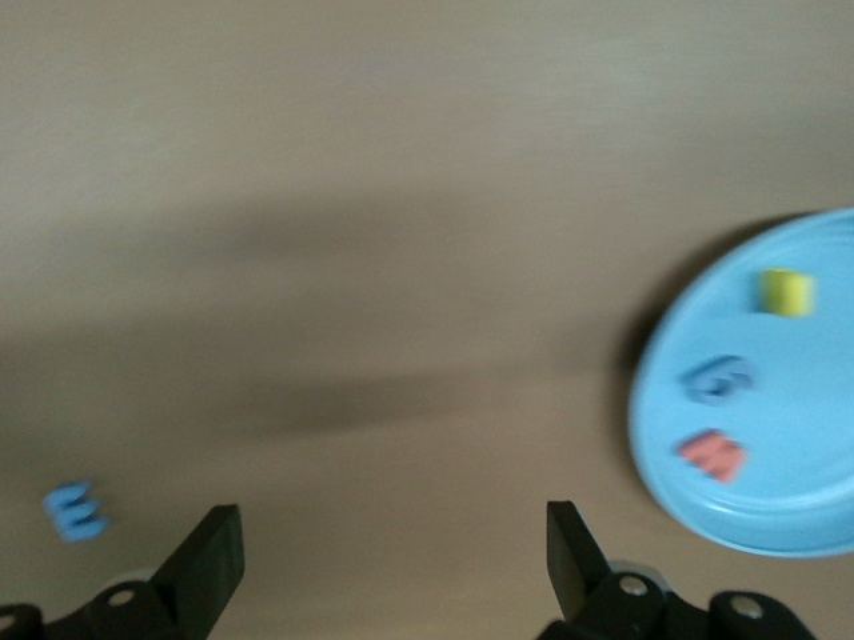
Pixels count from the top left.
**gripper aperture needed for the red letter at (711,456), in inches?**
I'd say 0.9 in.

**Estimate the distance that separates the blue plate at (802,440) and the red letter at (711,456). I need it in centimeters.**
About 5.3 cm.

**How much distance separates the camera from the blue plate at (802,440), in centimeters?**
It's 29.4 cm away.

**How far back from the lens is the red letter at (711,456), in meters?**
The red letter at (711,456) sits about 0.294 m away.

